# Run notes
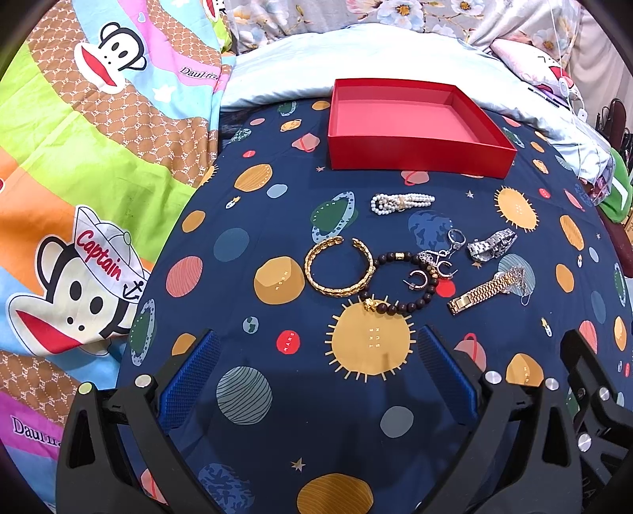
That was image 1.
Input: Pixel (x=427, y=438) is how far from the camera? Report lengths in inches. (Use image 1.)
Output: 4.9 in
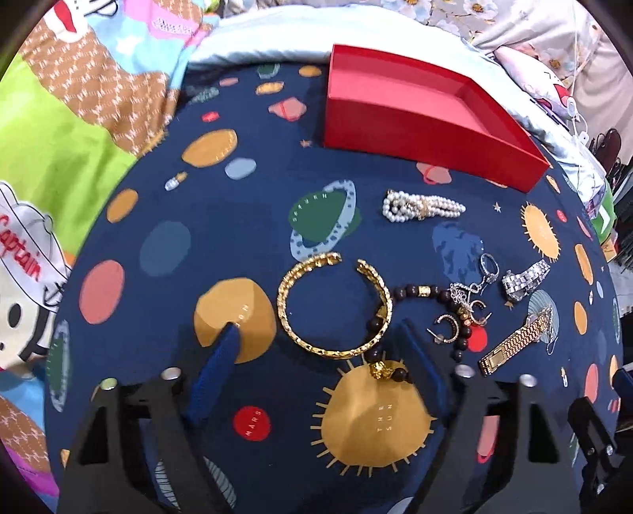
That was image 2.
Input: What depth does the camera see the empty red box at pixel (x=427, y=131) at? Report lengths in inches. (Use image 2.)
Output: 6.4 in
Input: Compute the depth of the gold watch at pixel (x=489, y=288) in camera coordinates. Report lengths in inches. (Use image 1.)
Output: 6.9 in
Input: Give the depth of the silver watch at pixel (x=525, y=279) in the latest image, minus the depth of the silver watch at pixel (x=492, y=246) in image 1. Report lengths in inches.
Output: -2.1 in
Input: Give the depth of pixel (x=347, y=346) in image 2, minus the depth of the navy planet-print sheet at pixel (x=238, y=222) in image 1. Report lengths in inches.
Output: -5.5 in
